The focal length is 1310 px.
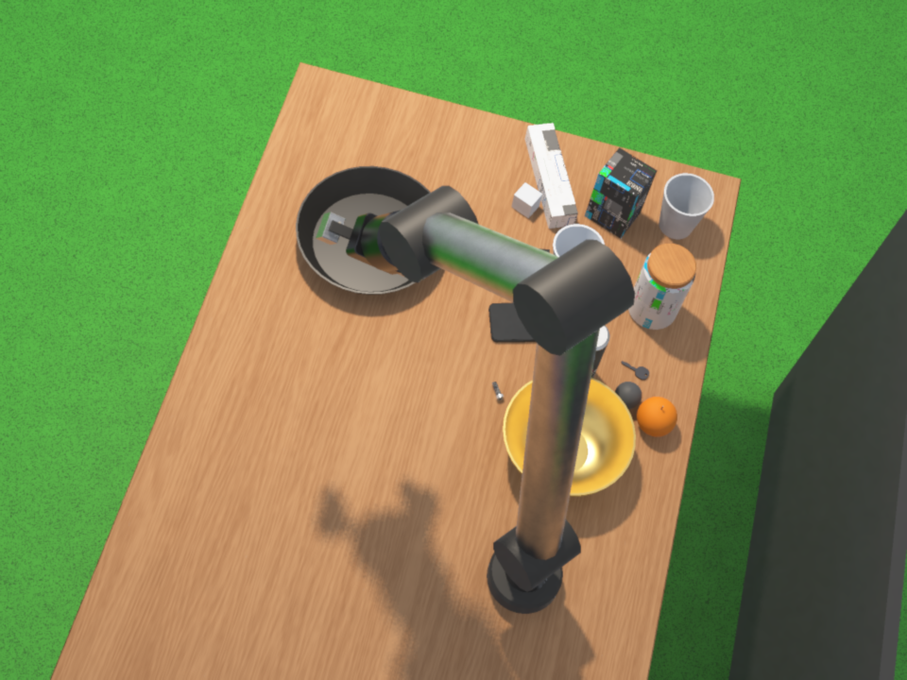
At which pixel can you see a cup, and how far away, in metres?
(686,201), 2.186 metres

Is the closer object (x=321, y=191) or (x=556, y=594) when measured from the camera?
(x=556, y=594)

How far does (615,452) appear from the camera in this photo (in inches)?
77.54

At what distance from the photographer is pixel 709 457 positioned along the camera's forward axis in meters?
2.802

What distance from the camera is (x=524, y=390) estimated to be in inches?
77.38

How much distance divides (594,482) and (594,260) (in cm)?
75.3

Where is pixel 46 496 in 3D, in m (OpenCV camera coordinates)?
(-0.815, 0.313, 2.633)

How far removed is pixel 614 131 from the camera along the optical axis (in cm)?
317.7

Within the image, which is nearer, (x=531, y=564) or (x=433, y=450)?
(x=531, y=564)

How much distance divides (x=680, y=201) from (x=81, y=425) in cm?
132.2

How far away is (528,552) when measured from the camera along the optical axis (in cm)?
172.1

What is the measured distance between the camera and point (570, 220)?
2164 mm

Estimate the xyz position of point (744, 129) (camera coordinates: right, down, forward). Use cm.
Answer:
(71.3, -51.5, 321.5)

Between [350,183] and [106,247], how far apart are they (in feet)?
3.162

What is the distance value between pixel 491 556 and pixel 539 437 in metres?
0.453

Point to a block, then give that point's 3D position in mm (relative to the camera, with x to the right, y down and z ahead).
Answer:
(526, 200), at (120, -228, 2151)

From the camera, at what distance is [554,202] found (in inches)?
84.77

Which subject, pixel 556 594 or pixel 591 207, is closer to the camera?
pixel 556 594

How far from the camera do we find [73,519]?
2.616 metres
